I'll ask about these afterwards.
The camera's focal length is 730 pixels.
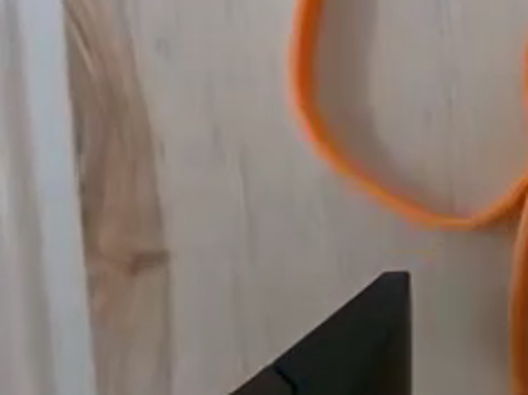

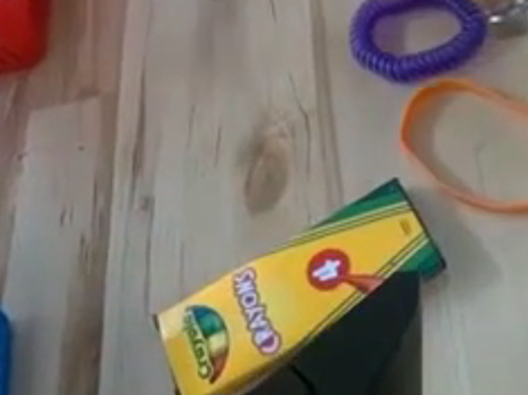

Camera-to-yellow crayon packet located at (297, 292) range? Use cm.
24.9 cm.
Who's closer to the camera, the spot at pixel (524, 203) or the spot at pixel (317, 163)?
The spot at pixel (524, 203).
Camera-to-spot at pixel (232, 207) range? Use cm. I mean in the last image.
29.0 cm.
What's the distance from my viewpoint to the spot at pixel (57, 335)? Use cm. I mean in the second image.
29.7 cm.
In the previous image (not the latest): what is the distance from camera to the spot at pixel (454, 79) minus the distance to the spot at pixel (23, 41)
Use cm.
-2.9 cm.
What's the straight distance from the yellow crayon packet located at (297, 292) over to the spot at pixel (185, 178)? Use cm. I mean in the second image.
8.0 cm.
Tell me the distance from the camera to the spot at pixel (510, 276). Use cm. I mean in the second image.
23.3 cm.
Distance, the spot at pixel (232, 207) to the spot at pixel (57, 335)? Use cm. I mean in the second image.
8.0 cm.
